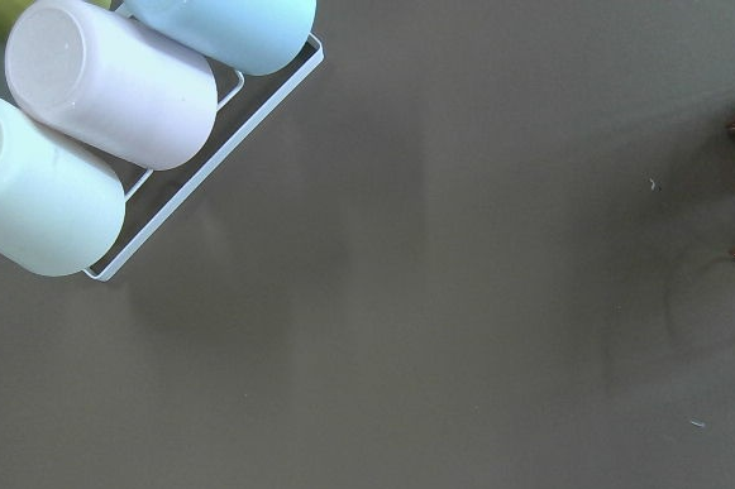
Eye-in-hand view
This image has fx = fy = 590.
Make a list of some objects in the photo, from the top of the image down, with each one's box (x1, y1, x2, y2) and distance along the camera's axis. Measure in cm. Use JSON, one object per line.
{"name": "light blue cup", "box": [124, 0, 316, 76], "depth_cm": 30.2}
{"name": "white cup", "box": [5, 0, 218, 169], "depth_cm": 26.7}
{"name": "white wire cup rack", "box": [83, 34, 325, 282], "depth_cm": 41.1}

